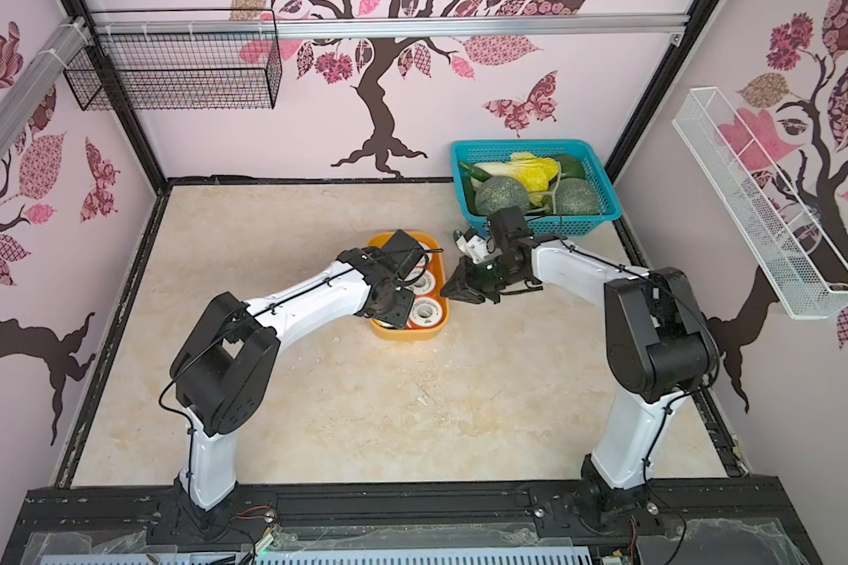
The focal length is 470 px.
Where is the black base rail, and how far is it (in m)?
(687, 537), 0.728 m
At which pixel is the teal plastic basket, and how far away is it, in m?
(465, 151), 1.183 m
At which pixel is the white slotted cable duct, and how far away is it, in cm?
(463, 564), 71.6 cm
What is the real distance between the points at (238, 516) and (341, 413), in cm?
23.0
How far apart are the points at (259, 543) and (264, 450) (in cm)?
14.8
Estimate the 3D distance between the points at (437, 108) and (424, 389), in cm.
64.2
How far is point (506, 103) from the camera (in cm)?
112.8
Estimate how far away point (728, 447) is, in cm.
85.6
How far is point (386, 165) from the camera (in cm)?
124.4
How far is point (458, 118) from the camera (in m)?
1.15
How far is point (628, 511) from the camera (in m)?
0.69
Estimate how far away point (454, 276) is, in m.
0.92
